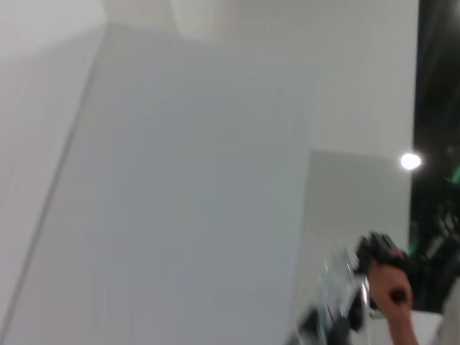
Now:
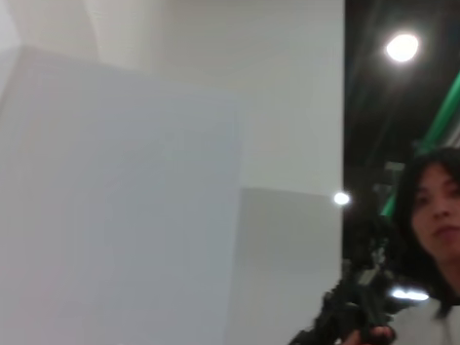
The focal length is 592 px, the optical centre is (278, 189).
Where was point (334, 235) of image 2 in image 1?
[404, 198]
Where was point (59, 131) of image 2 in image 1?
[143, 101]
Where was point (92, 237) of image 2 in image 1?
[173, 200]
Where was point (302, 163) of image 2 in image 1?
[372, 126]
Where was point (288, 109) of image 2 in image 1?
[360, 72]
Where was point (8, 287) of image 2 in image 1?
[101, 243]
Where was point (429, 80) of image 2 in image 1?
out of view
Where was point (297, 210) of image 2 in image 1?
[367, 174]
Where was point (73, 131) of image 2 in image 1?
[155, 101]
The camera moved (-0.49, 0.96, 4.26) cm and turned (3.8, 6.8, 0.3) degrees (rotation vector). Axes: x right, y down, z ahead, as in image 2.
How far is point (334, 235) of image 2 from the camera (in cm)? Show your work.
Match in image 1: (404, 198)
Lens distortion: small
With the camera's turn undone = (404, 198) rotated by (-3.8, -6.8, -0.3) degrees = (332, 236)
Disparity in x = 332 − 334 = -2 px, too small to triangulate
Estimated depth ≈ 199.4 cm
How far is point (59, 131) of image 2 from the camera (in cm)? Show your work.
Match in image 1: (143, 101)
Lens distortion: small
With the camera's turn undone = (143, 101) rotated by (-3.8, -6.8, -0.3) degrees = (68, 139)
Disparity in x = 68 − 59 = 9 px, too small to triangulate
Estimated depth ≈ 93.5 cm
